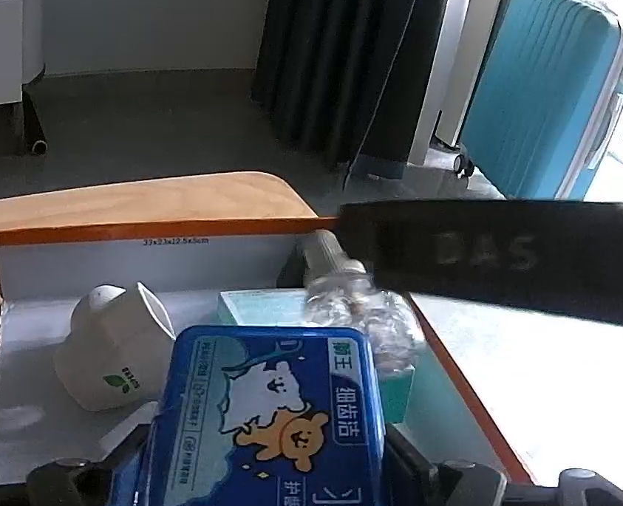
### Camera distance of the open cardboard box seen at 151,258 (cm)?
30.7

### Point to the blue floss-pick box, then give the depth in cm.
269,458, 11.8 cm

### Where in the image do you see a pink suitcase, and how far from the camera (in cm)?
no pink suitcase in this image

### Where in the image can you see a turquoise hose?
turquoise hose not visible

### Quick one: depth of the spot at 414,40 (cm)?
115.8

